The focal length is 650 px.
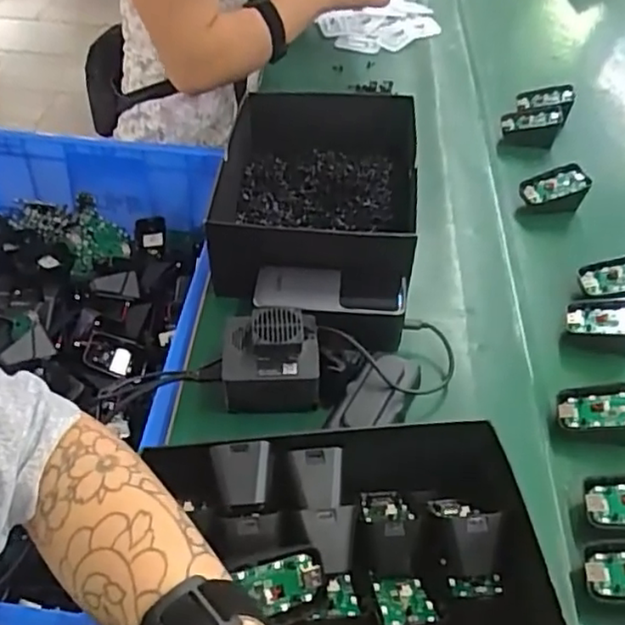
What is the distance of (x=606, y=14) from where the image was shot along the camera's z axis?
164.4cm

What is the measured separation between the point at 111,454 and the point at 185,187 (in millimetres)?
638

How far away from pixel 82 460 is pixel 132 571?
0.064m

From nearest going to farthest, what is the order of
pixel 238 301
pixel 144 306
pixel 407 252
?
1. pixel 407 252
2. pixel 238 301
3. pixel 144 306

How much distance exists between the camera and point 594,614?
0.453 meters

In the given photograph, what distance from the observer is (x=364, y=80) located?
1014 millimetres

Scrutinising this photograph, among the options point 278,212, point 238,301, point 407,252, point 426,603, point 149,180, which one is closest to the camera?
point 426,603

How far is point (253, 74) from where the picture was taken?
914mm

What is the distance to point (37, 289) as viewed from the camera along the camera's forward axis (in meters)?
0.820

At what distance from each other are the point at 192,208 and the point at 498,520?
2.218ft

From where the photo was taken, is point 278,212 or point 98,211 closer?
point 278,212

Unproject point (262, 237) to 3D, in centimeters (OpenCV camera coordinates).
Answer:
(-4.5, -6.5, 58.3)

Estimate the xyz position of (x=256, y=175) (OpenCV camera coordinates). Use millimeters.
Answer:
(-66, -154, 753)

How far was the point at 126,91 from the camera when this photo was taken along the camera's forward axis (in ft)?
3.366

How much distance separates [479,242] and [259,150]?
26.8 cm

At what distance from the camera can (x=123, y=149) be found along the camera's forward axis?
2.934 feet

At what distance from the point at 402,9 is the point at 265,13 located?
0.329 metres

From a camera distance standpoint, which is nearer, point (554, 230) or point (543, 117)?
point (554, 230)

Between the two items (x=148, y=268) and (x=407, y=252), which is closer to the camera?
(x=407, y=252)

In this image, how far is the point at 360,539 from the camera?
403 mm

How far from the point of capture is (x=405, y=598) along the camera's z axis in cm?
39.6

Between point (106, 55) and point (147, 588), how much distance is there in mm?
963

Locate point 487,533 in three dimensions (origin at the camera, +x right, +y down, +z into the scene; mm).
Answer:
(106, 135, 396)
